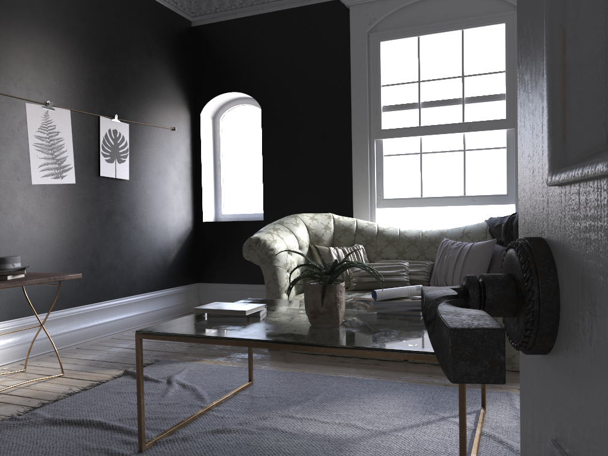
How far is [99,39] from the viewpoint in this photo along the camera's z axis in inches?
202

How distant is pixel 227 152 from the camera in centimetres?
681

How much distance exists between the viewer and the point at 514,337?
356 millimetres

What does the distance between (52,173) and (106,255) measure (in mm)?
963

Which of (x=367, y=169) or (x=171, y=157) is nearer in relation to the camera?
(x=367, y=169)

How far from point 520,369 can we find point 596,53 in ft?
0.76

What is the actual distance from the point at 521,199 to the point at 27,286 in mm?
4634

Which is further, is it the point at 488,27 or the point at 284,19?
the point at 284,19

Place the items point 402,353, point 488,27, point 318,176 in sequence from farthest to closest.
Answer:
point 318,176 > point 488,27 > point 402,353

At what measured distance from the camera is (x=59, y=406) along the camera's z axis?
309 cm

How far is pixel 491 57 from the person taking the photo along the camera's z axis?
5.21m

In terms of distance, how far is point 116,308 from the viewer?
17.2 feet

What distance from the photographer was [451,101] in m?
5.35

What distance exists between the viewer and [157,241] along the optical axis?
19.3 ft

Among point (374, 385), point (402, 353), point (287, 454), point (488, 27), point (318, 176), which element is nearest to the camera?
point (402, 353)

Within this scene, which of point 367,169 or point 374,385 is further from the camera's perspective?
point 367,169

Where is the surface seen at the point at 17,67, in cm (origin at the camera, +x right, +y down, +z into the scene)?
(-228, -128, 430)

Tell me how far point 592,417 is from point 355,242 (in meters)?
4.83

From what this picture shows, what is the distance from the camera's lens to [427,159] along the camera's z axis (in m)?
5.50

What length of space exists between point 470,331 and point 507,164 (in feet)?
17.7

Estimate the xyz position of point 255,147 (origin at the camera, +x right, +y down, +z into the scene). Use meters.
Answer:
(-0.61, -1.00, 6.66)

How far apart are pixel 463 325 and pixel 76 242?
508 centimetres

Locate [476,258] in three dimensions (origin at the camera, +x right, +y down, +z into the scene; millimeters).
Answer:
(1395, 245, 4337)
